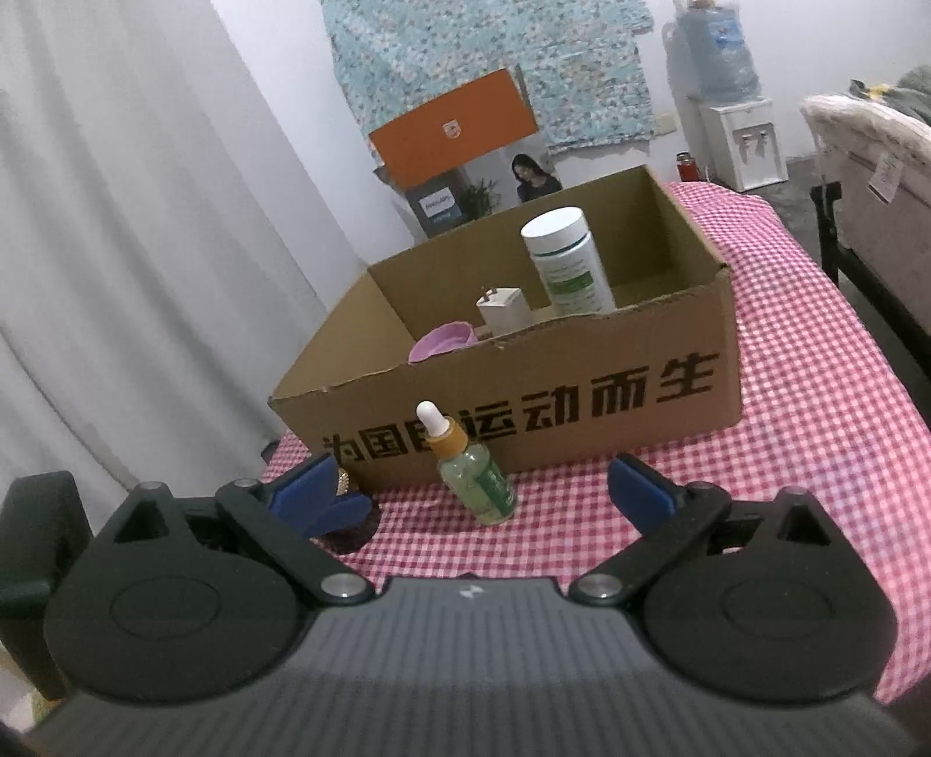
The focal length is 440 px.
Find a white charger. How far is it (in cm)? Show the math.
Position in the image: (503, 306)
Edges: (484, 320), (526, 299)
Apparent span = √((526 − 484)² + (320 − 299)²) = 47 px
Real span ≈ 4.4 cm
Distance = focal length × real span ÷ apparent span = 440 × 4.4 ÷ 47 = 41.2 cm
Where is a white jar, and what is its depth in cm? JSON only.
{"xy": [567, 268], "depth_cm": 32.3}
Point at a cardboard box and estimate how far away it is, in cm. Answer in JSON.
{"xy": [582, 401], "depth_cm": 23.8}
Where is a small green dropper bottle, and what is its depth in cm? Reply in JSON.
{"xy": [478, 477], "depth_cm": 24.0}
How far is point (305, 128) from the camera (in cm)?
140.0
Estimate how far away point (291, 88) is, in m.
1.343
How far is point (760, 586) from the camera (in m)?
0.048
